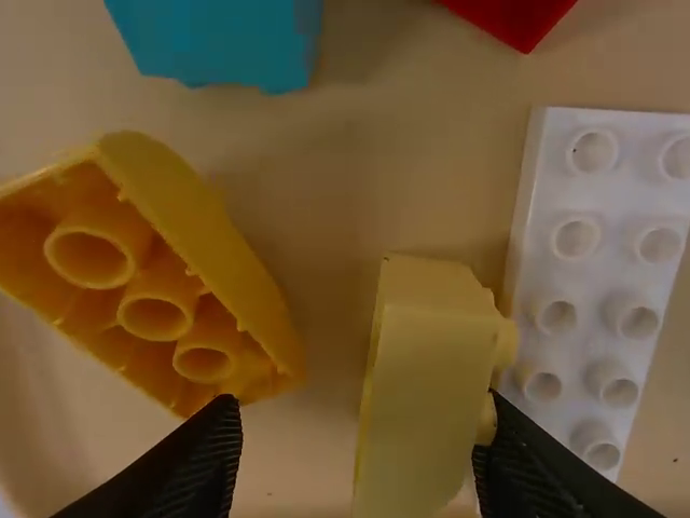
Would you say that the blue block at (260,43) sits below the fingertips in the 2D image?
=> No
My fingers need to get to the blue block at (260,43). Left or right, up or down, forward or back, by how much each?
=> Left 1.6 cm, up 7.5 cm, forward 0.9 cm
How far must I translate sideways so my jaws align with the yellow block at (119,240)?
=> Left 3.9 cm
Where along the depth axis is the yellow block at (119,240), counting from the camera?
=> Around 6.8 cm
